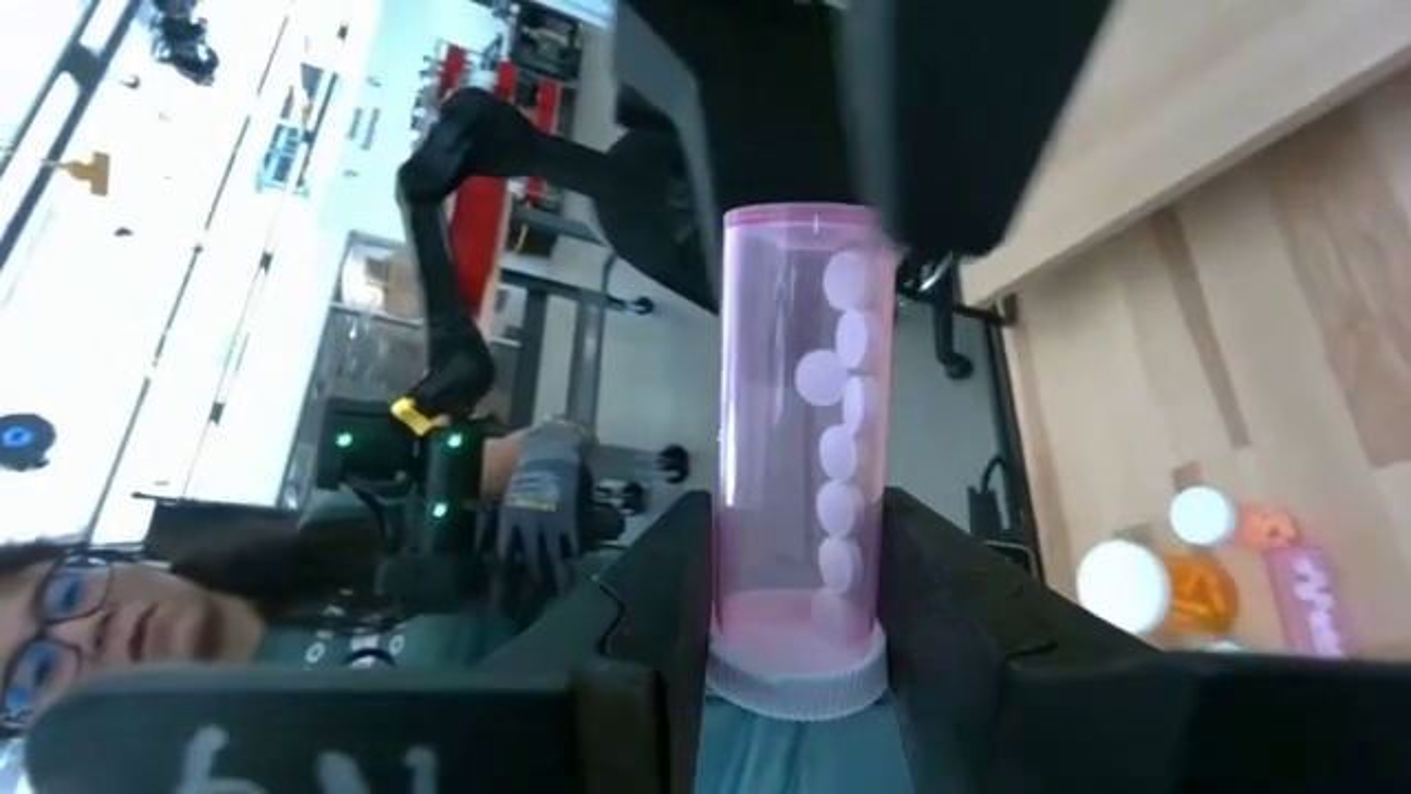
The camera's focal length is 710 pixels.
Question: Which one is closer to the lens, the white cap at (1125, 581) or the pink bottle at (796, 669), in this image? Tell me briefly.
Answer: The pink bottle.

